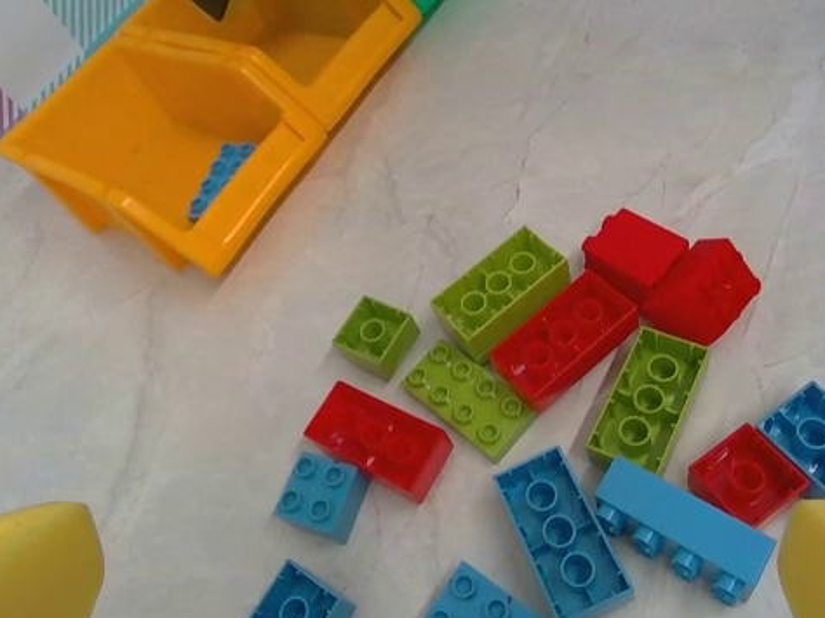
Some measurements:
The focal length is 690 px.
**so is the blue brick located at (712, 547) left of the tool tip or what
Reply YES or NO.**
NO.

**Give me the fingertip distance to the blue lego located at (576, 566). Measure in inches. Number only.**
7.9

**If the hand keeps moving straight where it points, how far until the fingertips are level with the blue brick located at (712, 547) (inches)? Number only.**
4.4

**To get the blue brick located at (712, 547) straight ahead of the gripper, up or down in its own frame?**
down

